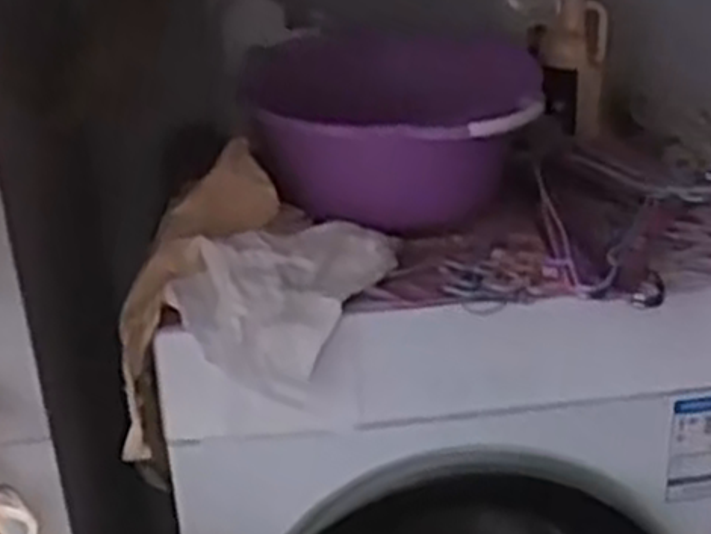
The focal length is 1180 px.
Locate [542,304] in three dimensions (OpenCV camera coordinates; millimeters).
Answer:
(183, 37, 1153)

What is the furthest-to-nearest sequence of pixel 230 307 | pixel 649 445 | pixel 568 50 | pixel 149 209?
pixel 149 209, pixel 568 50, pixel 649 445, pixel 230 307

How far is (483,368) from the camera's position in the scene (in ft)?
3.88

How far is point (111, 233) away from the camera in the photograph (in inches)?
77.97

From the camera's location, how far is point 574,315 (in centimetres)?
115.6

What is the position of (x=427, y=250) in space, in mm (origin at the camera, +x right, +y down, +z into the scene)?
(77, -18, 1270)

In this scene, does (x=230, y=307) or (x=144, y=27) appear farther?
(x=144, y=27)

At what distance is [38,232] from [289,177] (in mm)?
794

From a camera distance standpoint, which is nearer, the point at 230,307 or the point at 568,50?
the point at 230,307

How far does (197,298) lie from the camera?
1128mm

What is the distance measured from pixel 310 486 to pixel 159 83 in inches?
27.63

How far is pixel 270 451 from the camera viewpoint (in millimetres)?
1171

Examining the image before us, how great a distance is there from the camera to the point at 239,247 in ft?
3.83

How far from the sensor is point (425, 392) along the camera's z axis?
1.19 meters

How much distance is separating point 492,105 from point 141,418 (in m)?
0.51

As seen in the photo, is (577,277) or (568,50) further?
(568,50)

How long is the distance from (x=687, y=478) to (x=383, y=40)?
1.995ft

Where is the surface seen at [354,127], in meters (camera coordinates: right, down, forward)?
(-0.001, -0.140, 1.197)

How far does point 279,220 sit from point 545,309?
0.29 metres

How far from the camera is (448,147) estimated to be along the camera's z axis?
120.7cm

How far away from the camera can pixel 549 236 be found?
1230 millimetres

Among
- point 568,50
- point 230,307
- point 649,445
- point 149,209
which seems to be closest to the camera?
point 230,307

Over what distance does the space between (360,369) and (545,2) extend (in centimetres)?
83.0
